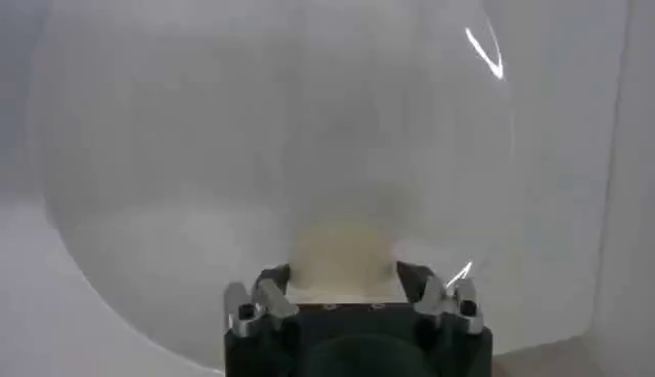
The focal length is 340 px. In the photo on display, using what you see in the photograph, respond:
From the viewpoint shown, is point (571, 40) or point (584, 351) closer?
point (571, 40)

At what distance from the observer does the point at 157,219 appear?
20.7 centimetres

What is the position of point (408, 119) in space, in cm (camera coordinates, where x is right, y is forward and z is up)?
(6.0, 25.5, 5.6)

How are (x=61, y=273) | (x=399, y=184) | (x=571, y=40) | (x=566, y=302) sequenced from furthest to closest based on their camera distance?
(x=566, y=302), (x=571, y=40), (x=399, y=184), (x=61, y=273)

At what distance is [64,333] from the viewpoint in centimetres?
19.9

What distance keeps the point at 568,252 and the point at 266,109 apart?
0.329m

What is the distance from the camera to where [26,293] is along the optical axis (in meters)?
0.192

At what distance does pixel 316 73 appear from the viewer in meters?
0.229

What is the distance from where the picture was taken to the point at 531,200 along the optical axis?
310mm

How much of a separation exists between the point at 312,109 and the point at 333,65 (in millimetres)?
34

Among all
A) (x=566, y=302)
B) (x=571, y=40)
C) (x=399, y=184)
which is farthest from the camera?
(x=566, y=302)

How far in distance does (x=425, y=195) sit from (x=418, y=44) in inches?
4.52

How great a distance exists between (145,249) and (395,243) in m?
0.175

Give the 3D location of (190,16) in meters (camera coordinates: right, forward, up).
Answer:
(-0.084, 0.200, 0.107)

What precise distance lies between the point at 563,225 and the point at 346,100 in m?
0.258

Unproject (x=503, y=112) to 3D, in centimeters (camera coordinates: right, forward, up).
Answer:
(14.7, 28.2, 6.9)

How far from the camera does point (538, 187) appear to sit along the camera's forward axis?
31.1cm

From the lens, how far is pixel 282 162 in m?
0.229

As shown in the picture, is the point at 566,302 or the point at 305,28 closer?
the point at 305,28

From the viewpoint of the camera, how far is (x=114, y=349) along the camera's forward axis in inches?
8.19

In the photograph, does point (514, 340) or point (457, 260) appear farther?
point (514, 340)

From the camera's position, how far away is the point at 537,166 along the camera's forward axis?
1.007 feet

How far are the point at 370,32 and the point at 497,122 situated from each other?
134 millimetres
